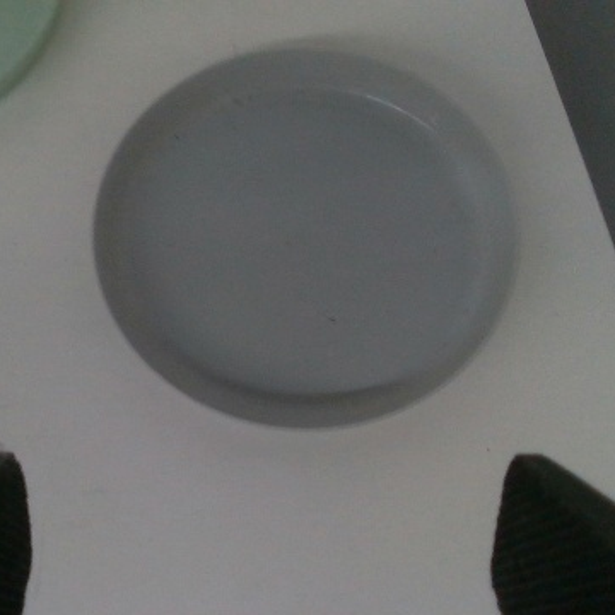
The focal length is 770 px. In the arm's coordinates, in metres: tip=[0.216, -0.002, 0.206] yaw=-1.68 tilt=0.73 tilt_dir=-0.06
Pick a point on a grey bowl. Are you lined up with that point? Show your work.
Grey bowl: pixel (306, 216)
Going straight down, the gripper lands at: (258, 576)
Error right in the picture ≈ 0.026 m
Error up in the picture ≈ 0.162 m
Picture right, in the arm's axes = (cos(yaw), sin(yaw)) = (cos(-1.68), sin(-1.68)) = (-0.109, -0.994)
Picture up, in the arm's axes = (-sin(yaw), cos(yaw)) = (0.994, -0.109)
Move = error right × picture right + error up × picture up = 0.026 × (-0.109, -0.994) + 0.162 × (0.994, -0.109) = (0.158, -0.044) m
New position = tip + move = (0.216, -0.002) + (0.158, -0.044) = (0.374, -0.046) m
Distance to move = √(0.158² + (-0.044)²) = 0.164 m
Lined up (within 0.02 m)? 0.164 ≥ 0.02, so no
